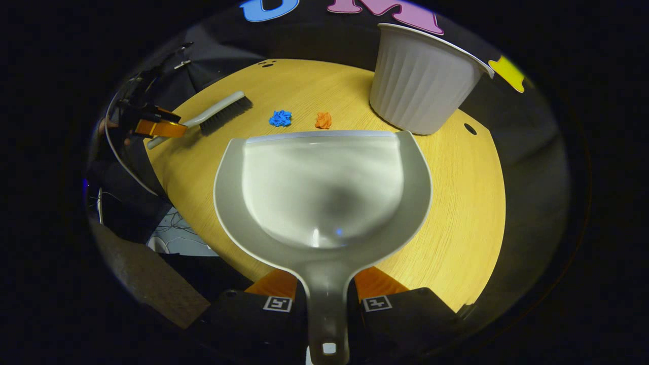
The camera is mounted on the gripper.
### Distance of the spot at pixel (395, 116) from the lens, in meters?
0.27 m

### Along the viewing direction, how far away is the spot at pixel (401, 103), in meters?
0.23 m

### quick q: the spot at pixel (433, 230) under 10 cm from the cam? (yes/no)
no

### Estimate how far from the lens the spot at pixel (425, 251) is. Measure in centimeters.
19 cm

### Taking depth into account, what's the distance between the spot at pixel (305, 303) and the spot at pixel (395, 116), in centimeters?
34 cm

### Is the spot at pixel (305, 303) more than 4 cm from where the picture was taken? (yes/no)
yes

